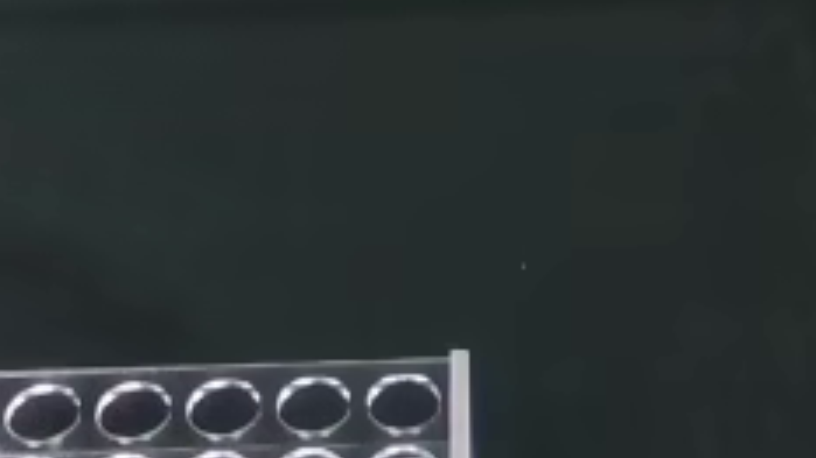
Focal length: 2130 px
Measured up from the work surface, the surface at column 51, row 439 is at 6.1cm.
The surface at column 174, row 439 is 7.0cm above the work surface.
